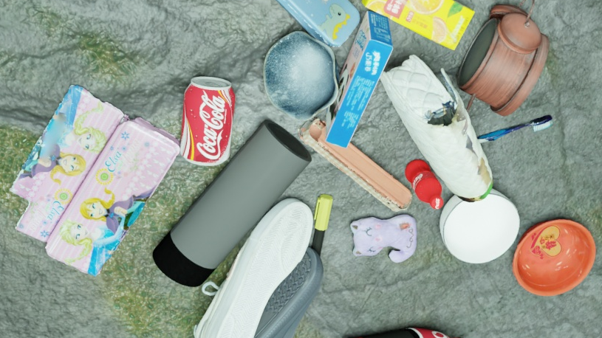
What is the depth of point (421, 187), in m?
0.908
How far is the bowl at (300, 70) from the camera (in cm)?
87.1
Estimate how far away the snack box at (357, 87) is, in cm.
85.6
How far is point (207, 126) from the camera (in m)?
0.846
